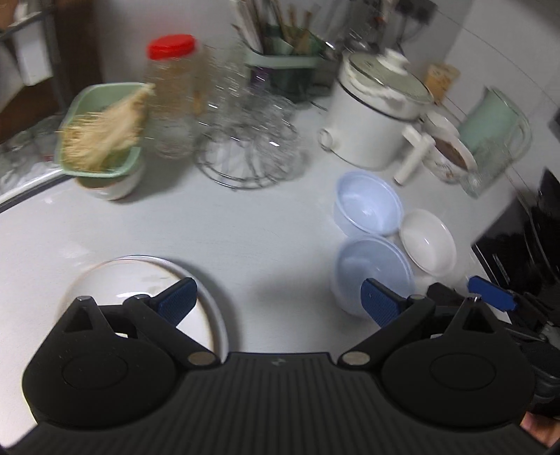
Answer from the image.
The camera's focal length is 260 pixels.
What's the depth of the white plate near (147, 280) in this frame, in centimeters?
Roughly 25.7 cm from the viewpoint.
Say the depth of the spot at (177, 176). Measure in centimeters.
Roughly 38.8 cm.
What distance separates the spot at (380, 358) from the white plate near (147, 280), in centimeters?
Estimated: 26.3 cm.
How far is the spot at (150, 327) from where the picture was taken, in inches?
2.9 in, roughly.
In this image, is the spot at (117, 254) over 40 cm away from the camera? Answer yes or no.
No
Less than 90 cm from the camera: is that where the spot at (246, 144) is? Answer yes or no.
Yes
